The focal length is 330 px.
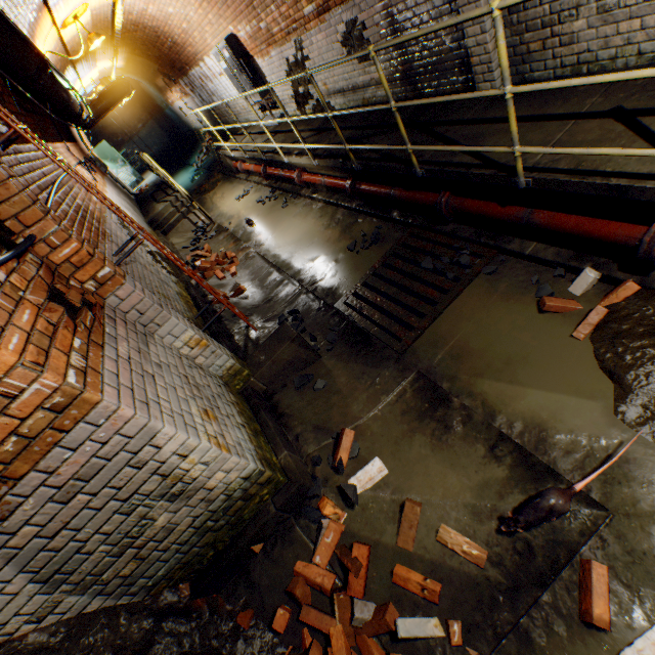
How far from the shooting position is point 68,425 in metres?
1.56

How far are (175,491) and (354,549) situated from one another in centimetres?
134

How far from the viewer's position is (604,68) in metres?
3.00

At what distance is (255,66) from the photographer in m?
7.57

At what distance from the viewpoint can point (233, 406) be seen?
302 cm

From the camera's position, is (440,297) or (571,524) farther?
(440,297)

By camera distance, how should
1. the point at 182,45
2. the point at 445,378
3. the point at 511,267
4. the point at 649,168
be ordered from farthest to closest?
the point at 182,45 → the point at 511,267 → the point at 445,378 → the point at 649,168

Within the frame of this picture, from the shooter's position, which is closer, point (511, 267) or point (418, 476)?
point (418, 476)

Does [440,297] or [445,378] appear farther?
[440,297]

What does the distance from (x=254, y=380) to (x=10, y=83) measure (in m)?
5.34

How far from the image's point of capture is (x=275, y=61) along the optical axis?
269 inches

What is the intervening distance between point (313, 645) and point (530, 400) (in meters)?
2.44

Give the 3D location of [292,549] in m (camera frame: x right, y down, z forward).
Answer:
(-0.28, 1.75, 2.59)

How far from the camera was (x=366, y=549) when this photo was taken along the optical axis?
94.0 inches

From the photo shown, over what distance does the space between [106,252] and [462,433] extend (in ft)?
13.7

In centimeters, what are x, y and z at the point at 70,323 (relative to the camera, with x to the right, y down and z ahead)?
(-142, -2, 181)

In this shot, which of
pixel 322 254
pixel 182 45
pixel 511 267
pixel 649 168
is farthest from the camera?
pixel 182 45

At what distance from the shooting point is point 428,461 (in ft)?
8.79

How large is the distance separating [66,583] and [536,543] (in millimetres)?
2922

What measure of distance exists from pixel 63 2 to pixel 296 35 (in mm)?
4182

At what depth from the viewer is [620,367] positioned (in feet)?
8.02

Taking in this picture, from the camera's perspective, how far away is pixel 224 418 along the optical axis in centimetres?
263

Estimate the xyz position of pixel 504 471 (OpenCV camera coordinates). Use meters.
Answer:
(1.30, 1.06, 2.40)
